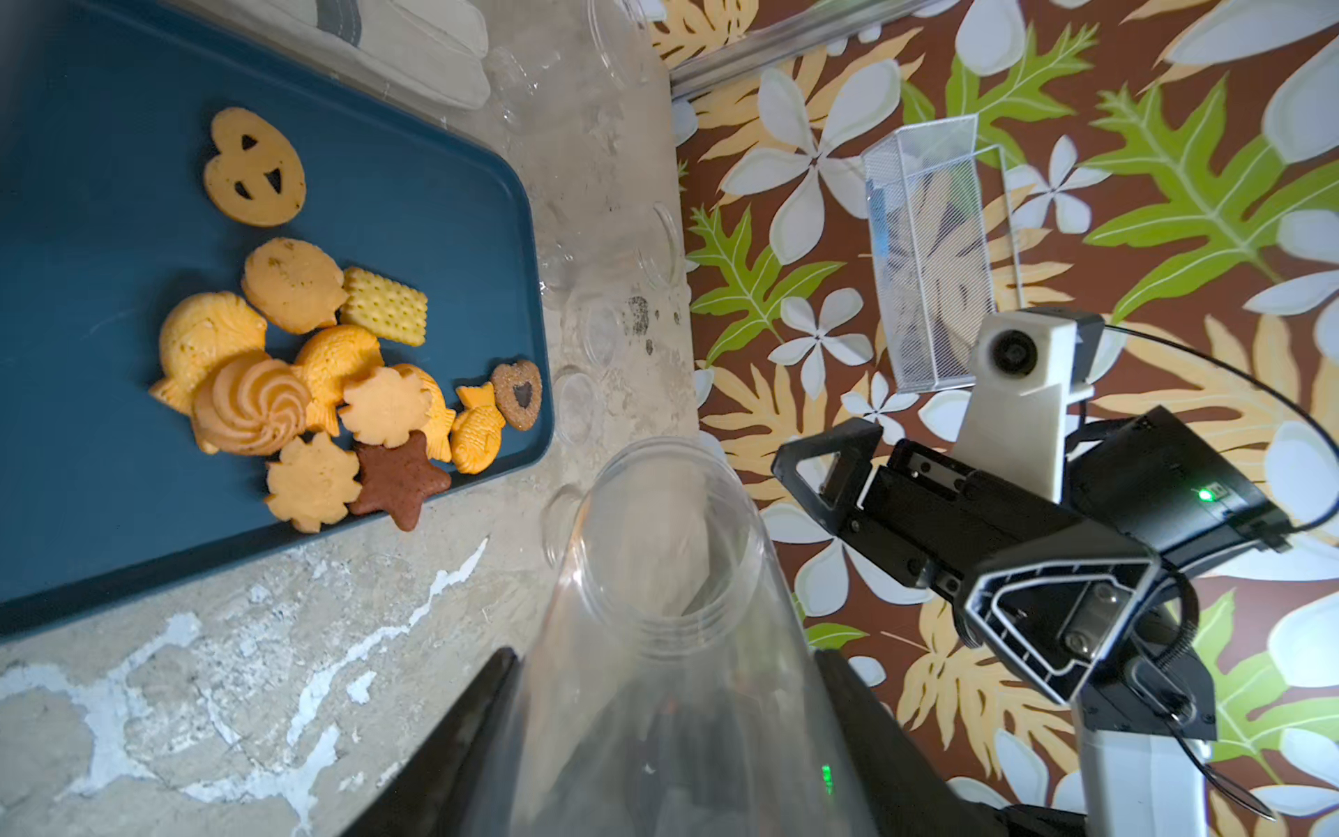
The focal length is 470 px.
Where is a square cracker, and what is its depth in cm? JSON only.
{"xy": [384, 307], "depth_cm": 26.8}
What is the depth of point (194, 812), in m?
0.198
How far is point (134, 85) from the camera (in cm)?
18.8
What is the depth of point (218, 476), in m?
0.207
